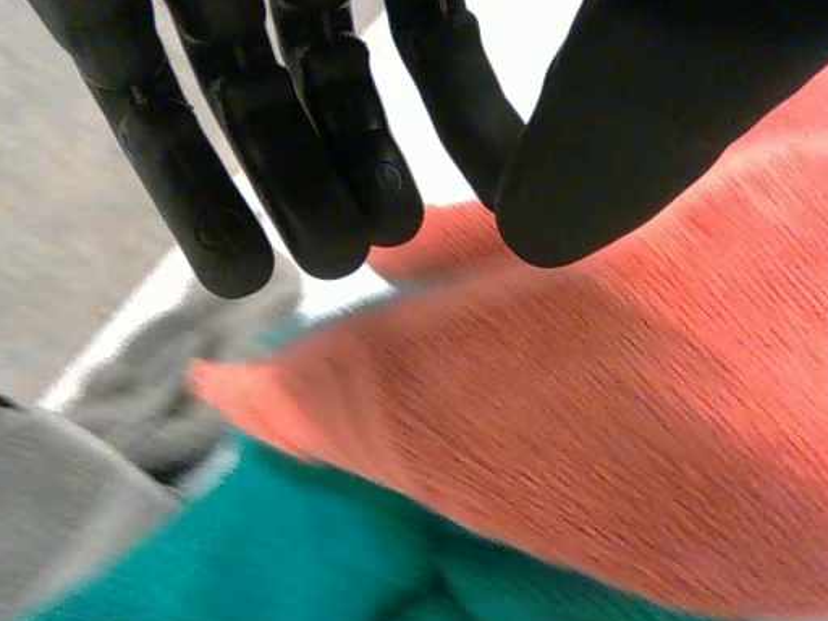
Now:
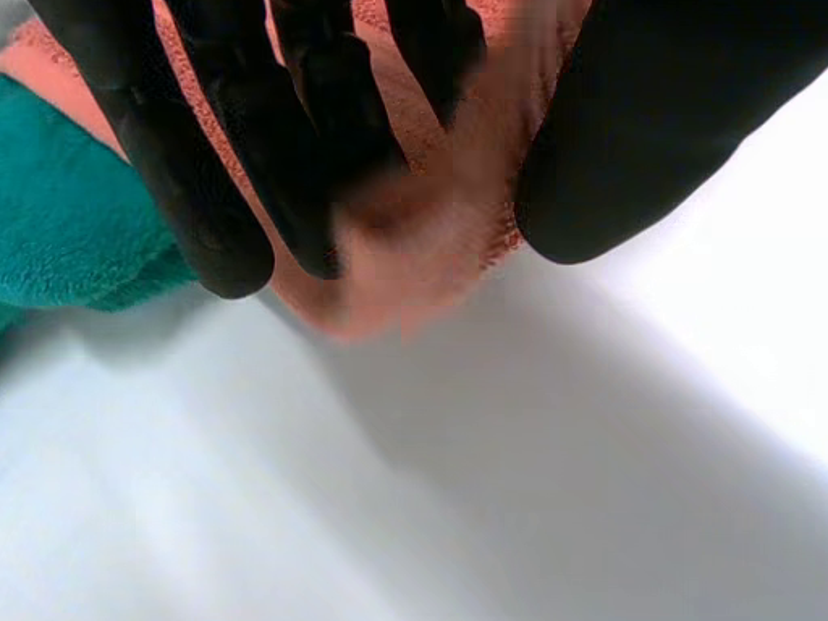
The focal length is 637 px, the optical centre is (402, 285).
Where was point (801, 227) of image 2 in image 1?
out of view
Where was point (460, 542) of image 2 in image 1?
out of view
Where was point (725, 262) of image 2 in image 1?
out of view
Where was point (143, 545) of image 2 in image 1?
out of view
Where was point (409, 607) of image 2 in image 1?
out of view
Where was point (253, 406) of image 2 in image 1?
out of view
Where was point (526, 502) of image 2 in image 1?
out of view
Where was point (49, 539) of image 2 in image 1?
out of view
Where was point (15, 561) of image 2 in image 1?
out of view
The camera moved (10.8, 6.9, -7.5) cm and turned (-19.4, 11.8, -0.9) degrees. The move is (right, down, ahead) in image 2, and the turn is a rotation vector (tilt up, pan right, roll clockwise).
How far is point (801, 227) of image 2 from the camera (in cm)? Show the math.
Match in image 1: out of view, so can't triangulate
Depth: about 20.5 cm
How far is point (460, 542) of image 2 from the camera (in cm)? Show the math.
Match in image 1: out of view, so can't triangulate
Depth: about 21.1 cm
